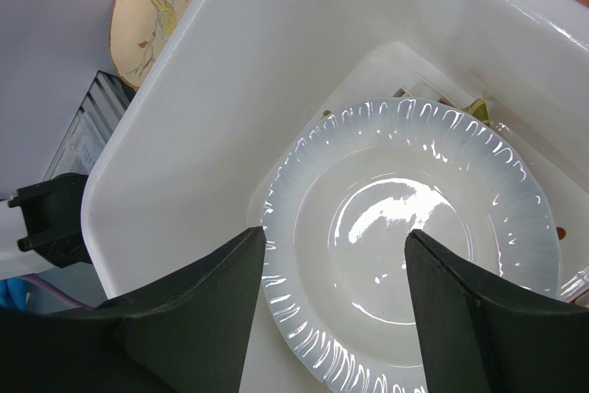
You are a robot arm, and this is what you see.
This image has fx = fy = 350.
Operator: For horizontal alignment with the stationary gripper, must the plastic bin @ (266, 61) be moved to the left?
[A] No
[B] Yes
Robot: A
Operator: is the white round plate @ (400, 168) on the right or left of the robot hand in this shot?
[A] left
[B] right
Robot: B
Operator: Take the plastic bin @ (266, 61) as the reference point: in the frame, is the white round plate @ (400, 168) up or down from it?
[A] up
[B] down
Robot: B
